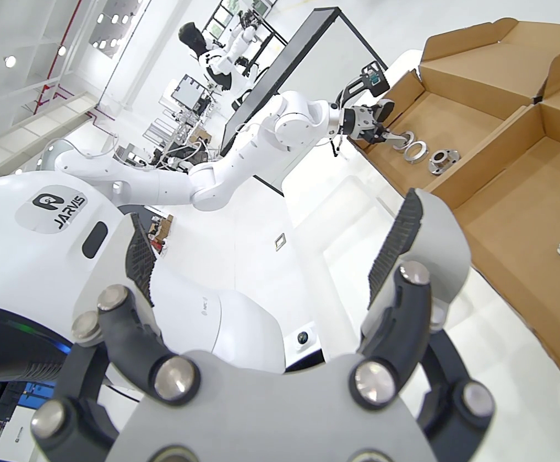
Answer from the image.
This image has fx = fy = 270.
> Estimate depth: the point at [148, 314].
Maybe 8.5 centimeters.
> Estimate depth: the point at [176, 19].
Maybe 402.8 centimeters.
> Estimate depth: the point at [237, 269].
Maybe 252.2 centimeters.
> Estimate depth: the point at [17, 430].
Maybe 255.5 centimeters.
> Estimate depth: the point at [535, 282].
Maybe 31.1 centimeters.
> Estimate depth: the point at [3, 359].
Maybe 30.4 centimeters.
